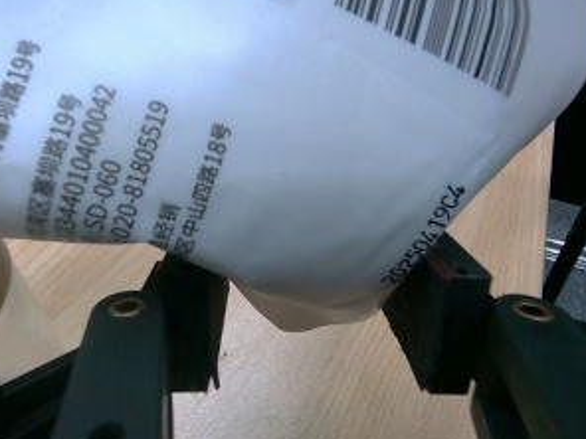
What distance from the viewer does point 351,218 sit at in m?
0.066

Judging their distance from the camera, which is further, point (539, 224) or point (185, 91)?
point (539, 224)

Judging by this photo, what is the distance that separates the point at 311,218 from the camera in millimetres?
69

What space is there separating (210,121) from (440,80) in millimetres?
31

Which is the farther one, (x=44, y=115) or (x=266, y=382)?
(x=266, y=382)

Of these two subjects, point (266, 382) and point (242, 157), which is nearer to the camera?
point (242, 157)

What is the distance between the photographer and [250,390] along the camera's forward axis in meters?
0.157

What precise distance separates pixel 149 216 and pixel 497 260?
7.38 inches

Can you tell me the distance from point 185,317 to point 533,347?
0.051 m

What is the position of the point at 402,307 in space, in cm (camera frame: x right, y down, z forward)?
(2.1, 1.7, 8.5)

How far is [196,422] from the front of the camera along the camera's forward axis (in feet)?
0.484

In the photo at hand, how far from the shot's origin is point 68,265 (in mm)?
206

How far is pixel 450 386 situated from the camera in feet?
0.252

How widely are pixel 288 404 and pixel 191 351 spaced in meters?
0.093

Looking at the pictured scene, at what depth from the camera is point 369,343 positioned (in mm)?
173

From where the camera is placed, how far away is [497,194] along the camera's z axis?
247mm

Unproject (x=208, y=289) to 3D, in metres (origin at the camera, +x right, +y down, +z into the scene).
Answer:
(-0.014, 0.012, 0.071)

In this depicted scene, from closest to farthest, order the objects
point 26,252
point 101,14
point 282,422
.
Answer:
point 101,14 → point 282,422 → point 26,252

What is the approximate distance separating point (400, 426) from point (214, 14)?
5.53 inches

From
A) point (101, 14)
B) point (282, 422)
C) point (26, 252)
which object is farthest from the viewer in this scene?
point (26, 252)

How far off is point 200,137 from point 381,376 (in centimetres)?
13.0

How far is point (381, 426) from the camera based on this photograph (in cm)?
14.7

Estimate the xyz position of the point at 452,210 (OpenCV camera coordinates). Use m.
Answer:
(0.023, -0.001, 0.066)
